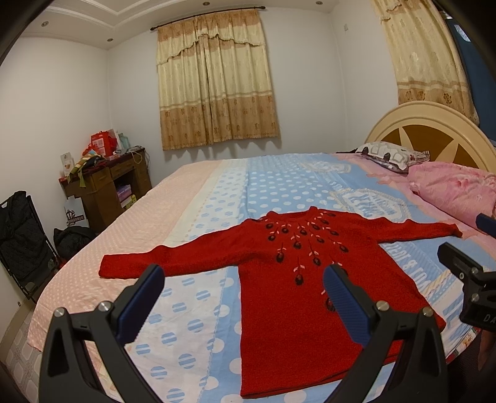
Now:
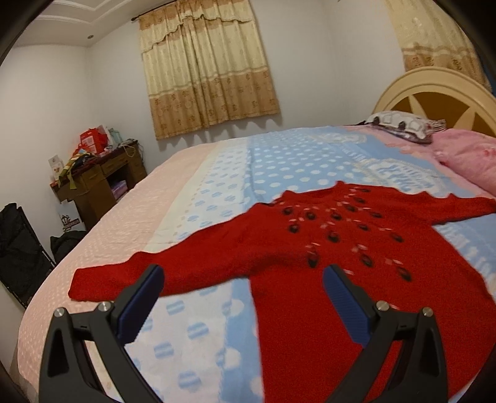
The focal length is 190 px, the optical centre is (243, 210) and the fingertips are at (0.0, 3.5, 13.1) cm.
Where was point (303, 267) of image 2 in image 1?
[273, 261]
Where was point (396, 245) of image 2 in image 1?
[342, 254]
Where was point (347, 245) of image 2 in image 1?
[306, 251]
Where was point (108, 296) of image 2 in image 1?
[135, 275]
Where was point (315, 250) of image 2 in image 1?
[282, 252]
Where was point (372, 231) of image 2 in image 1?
[327, 243]
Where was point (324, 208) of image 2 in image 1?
[296, 226]
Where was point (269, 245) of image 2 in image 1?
[253, 247]
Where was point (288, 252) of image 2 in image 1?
[265, 252]
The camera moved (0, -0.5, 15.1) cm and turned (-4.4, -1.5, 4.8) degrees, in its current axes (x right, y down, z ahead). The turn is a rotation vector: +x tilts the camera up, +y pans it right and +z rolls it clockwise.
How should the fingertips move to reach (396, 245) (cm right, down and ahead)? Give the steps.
Match in image 1: (342, 254)
Lens distortion: too large to triangulate
Depth ~ 21.5 cm
Right of the camera ~ 23.0 cm
Down from the camera ~ 5.3 cm
From the fingertips = (right, down, depth) - fingertips = (23.0, 5.3, 21.5) - (0.0, 3.5, 13.1) = (23.0, 1.8, 8.4) cm
Between the fingers? no
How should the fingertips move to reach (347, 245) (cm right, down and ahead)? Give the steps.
Match in image 1: (306, 251)
Lens distortion: too large to triangulate
Depth ~ 24.7 cm
Right of the camera ~ 15.4 cm
Down from the camera ~ 5.2 cm
From the fingertips = (right, down, depth) - fingertips = (15.4, 5.2, 24.7) - (0.0, 3.5, 13.1) = (15.4, 1.7, 11.6) cm
Between the fingers? no
